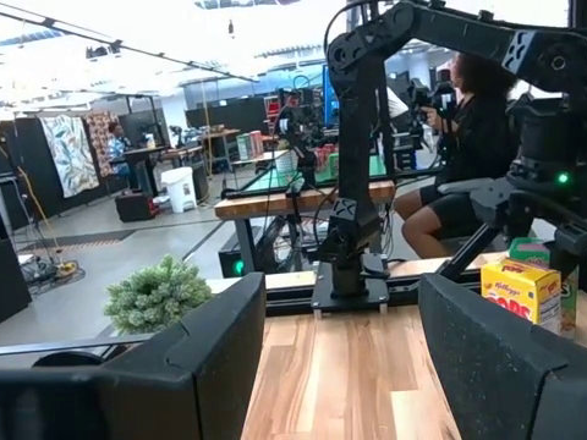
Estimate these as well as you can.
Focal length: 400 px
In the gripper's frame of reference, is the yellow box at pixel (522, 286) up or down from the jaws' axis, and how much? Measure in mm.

down: 156

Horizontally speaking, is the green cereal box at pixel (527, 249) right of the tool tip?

yes

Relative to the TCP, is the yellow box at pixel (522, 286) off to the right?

yes

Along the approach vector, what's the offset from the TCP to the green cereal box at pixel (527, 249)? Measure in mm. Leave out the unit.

331

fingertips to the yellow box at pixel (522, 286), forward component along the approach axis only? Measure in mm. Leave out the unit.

286

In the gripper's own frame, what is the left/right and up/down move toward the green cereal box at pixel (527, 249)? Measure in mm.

right: 243 and down: 132

